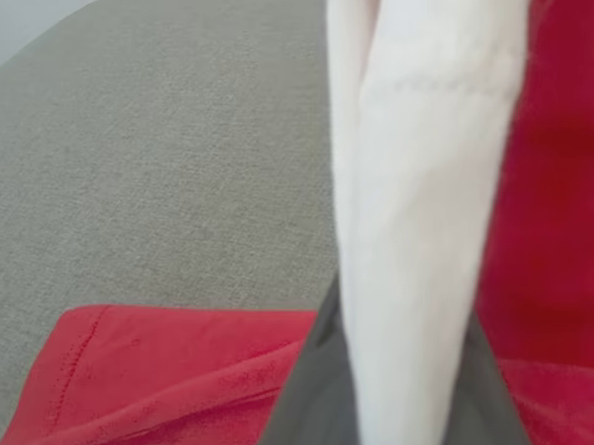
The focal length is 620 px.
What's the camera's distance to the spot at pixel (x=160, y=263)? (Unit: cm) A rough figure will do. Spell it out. Thirty-two centimetres
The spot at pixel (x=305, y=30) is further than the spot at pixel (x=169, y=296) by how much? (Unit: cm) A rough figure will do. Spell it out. Eleven centimetres
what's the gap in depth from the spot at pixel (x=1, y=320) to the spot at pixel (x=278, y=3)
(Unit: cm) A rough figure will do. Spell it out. Ten centimetres
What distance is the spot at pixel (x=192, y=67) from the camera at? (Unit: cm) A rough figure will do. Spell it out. Forty-five centimetres
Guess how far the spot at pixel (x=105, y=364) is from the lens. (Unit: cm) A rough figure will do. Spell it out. Twenty-six centimetres
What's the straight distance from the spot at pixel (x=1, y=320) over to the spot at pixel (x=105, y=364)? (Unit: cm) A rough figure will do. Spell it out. Thirteen centimetres
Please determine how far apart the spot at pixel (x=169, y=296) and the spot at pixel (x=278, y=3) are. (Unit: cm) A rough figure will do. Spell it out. Twenty-six centimetres
